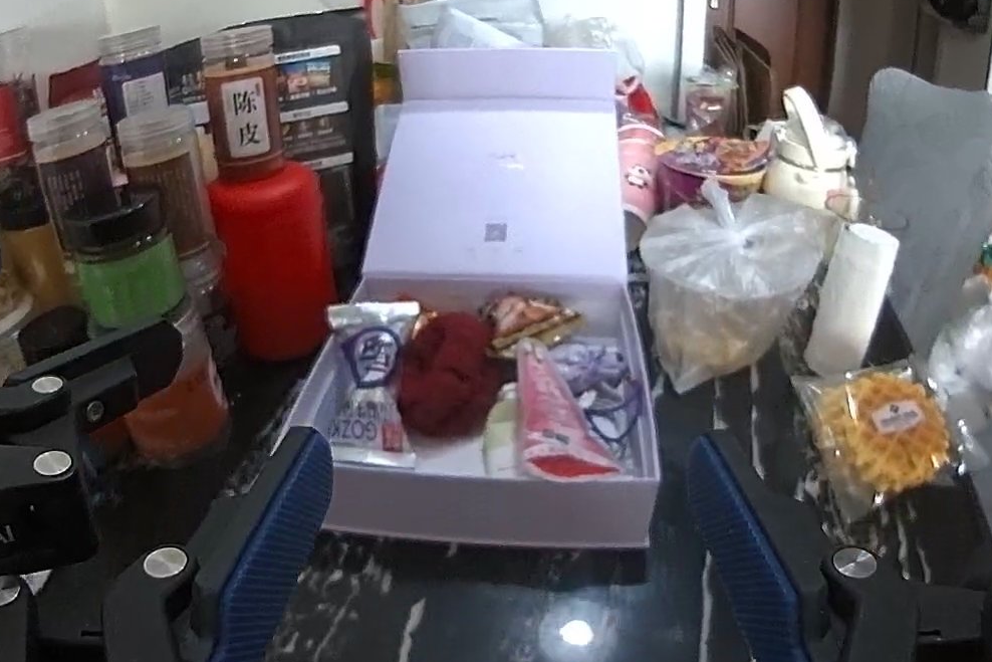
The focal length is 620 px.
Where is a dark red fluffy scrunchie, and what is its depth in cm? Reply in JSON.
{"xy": [448, 370], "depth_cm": 41.5}
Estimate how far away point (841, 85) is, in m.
3.378
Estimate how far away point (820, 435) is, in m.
0.388
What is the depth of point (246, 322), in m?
0.475
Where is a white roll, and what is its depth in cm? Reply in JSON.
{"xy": [865, 251], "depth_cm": 41.2}
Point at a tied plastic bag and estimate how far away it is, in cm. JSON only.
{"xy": [732, 269], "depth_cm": 44.3}
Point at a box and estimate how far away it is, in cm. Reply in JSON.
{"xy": [498, 193], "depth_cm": 55.5}
